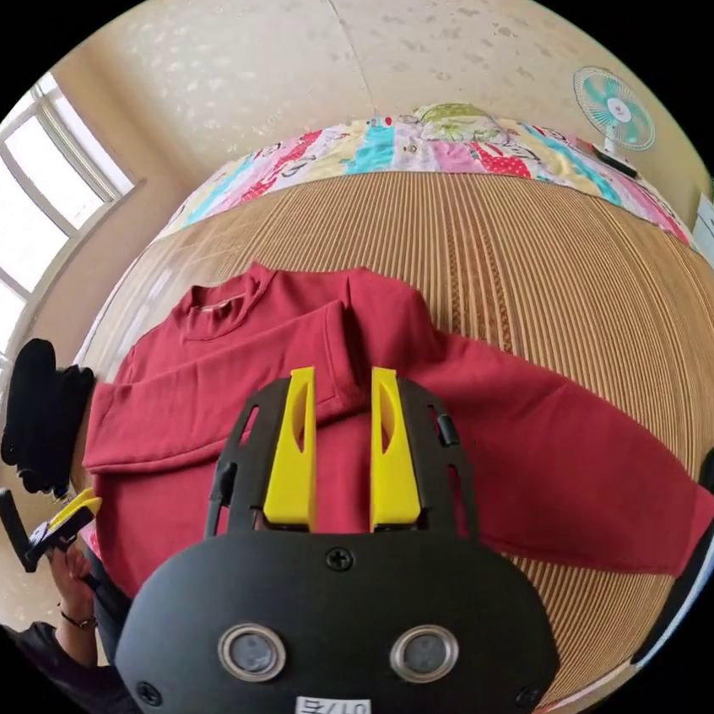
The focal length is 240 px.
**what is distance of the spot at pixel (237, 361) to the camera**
22.7 cm

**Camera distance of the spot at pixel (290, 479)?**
6.4 cm

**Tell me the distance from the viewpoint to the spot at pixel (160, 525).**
15.8 cm

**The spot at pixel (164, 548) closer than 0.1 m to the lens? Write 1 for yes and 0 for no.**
0

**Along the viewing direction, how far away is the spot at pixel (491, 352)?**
18.8 cm

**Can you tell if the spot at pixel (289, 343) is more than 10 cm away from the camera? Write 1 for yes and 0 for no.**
1

